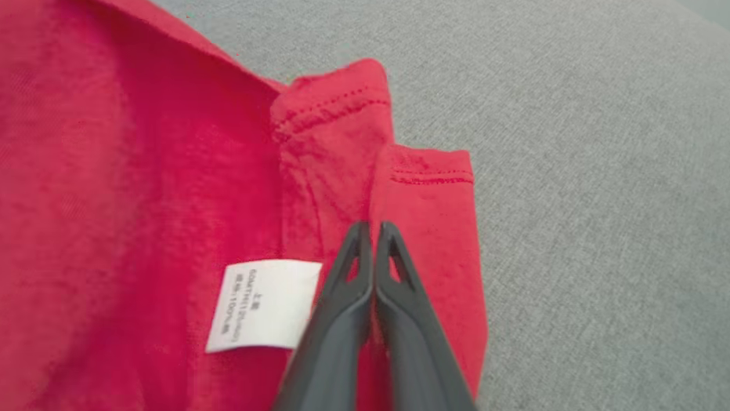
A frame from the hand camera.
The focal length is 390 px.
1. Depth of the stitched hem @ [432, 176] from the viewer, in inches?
6.4
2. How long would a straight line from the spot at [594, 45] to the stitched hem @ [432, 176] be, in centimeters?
20.1
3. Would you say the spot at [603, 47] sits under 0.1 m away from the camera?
no
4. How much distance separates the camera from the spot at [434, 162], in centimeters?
16.9
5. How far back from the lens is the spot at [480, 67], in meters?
0.234
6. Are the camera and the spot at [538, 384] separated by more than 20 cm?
no
